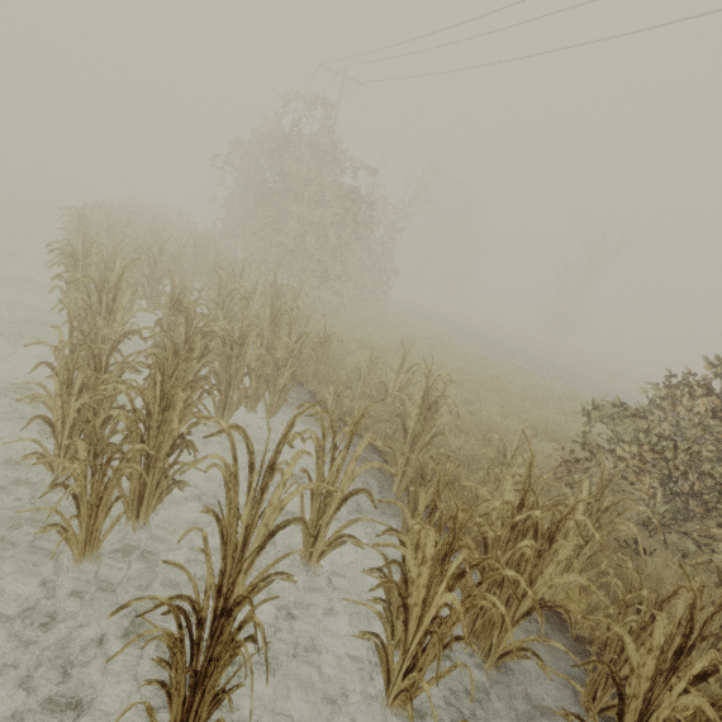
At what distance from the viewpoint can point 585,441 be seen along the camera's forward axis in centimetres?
600

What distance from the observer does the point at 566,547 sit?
2.97m

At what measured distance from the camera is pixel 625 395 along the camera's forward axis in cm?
1941

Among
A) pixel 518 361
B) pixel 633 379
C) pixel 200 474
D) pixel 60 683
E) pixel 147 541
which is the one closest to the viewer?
pixel 60 683

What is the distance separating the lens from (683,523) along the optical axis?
6078 millimetres

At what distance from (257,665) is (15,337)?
698 centimetres

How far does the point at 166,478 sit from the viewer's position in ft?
12.8

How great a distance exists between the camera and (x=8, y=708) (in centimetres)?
239

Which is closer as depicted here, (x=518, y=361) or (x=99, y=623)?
(x=99, y=623)

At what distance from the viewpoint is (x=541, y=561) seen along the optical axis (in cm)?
314

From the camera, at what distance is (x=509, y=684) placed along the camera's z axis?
350 centimetres

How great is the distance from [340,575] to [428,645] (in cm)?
146

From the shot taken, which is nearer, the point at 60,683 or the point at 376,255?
the point at 60,683

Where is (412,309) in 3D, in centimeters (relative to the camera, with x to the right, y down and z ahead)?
(363, -367, 2873)

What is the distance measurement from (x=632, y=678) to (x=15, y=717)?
12.2 ft

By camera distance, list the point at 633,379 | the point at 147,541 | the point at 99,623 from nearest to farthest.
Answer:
1. the point at 99,623
2. the point at 147,541
3. the point at 633,379

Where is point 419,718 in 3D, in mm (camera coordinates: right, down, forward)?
(433, 2636, 3051)

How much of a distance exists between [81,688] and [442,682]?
2.62 metres

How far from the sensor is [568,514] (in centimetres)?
298

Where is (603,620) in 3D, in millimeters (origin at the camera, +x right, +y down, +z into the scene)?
(1550, 1653, 2650)

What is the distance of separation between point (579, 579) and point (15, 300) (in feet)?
35.7

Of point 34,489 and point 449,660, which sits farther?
point 34,489
